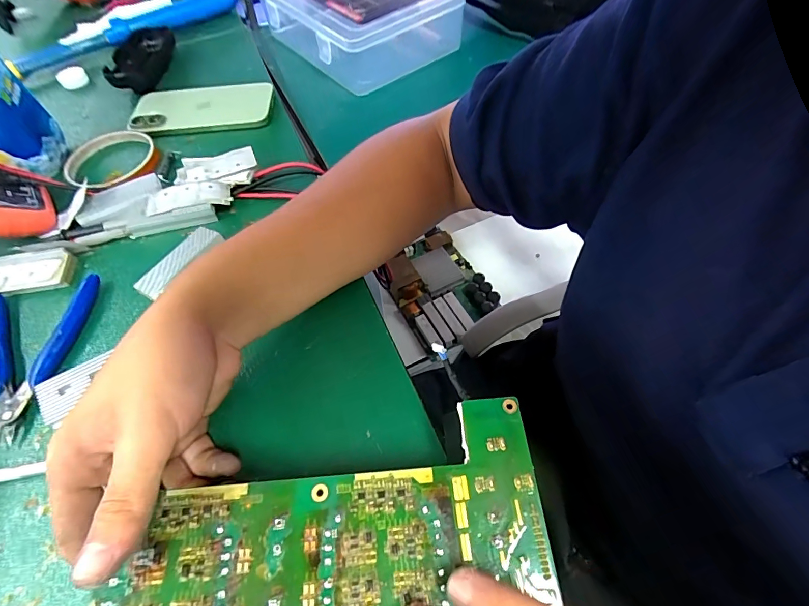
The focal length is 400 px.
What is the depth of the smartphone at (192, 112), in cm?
41.6
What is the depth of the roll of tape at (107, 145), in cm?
37.8
